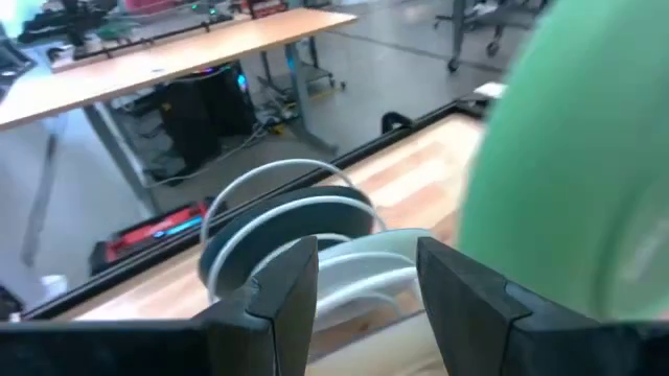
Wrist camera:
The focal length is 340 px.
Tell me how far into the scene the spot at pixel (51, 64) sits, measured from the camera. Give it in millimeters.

1935 mm.

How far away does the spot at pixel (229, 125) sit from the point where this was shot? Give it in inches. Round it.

103 in.

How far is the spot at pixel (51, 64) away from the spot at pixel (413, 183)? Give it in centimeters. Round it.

235 cm.

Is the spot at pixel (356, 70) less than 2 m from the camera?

No.

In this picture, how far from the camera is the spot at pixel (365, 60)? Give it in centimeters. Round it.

366 cm.

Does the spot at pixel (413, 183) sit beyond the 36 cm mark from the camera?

Yes.

